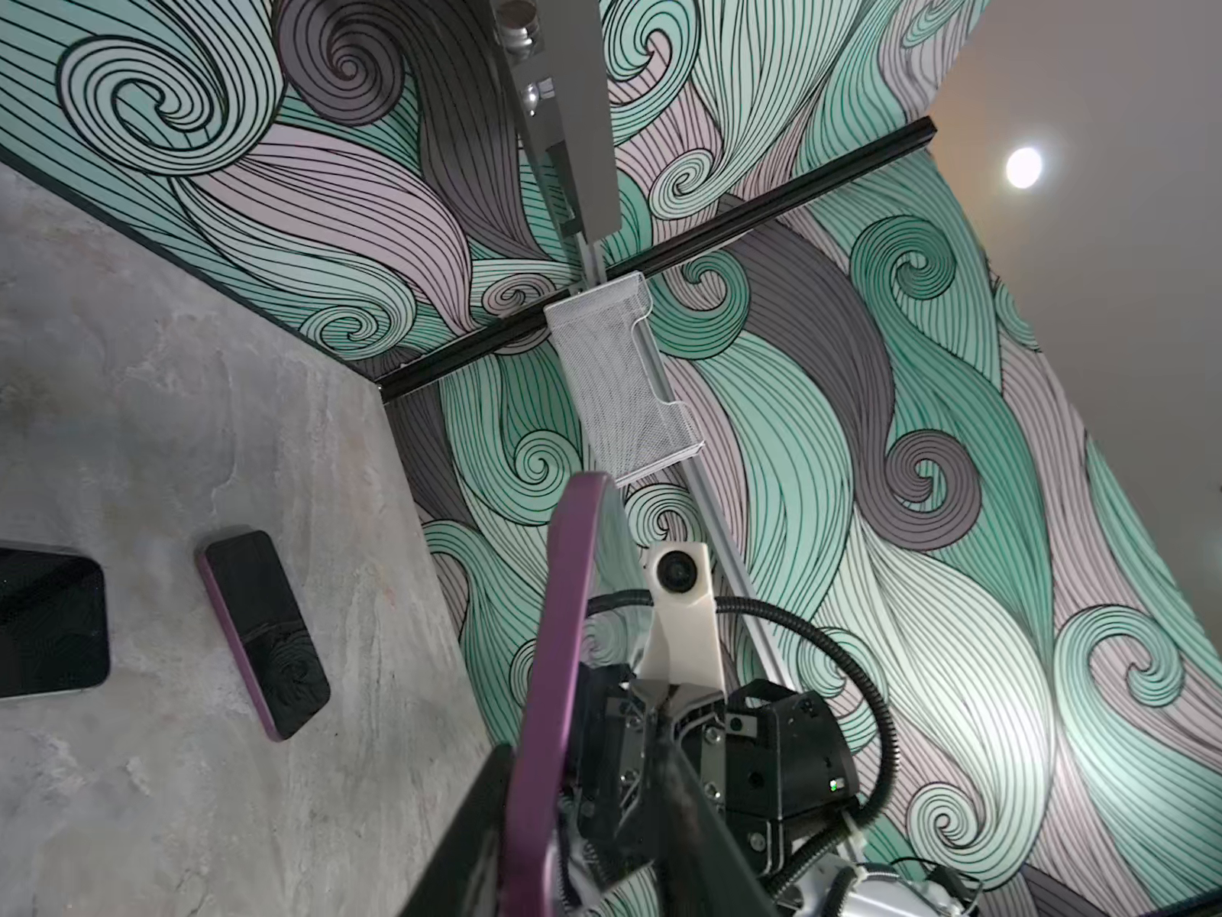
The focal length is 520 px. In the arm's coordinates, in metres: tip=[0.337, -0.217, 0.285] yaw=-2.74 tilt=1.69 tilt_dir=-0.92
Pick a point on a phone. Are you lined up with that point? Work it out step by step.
Phone: at (250, 594)
Going straight down, the gripper lands: left of the image
Gap right in the image ≈ -0.028 m, ignoring height (the point only appears right of the landing spot because of the viewpoint)
Gap up in the image ≈ 0.291 m
Image right, in the arm's axes = (cos(yaw), sin(yaw)) = (cos(-2.74), sin(-2.74)) = (-0.920, -0.391)
Image up, in the arm's axes = (-sin(yaw), cos(yaw)) = (0.391, -0.920)
Move = gap right * image right + gap up * image up = -0.028 * (-0.920, -0.391) + 0.291 * (0.391, -0.920) = (0.140, -0.257) m
Goal = tip + move = (0.337, -0.217) + (0.140, -0.257) = (0.477, -0.474) m
Distance to move = sqrt(0.140^2 + (-0.257)^2) = 0.293 m
Lined up (within 0.02 m)? 0.293 >= 0.02, so no
